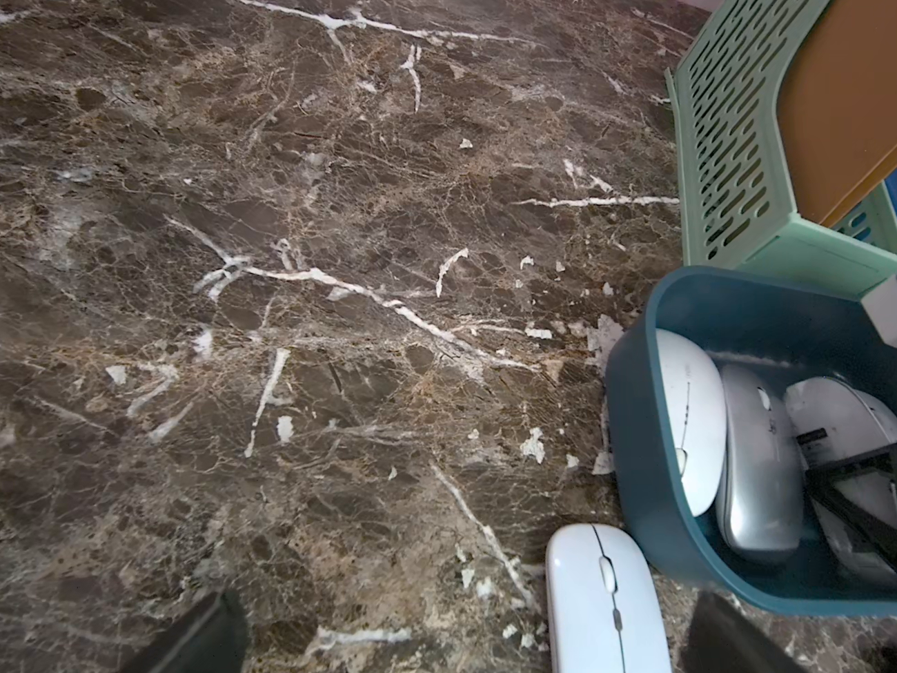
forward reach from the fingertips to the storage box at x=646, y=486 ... 11.1 cm.
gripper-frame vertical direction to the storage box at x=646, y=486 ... Down.
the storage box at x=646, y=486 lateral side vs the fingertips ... Right.
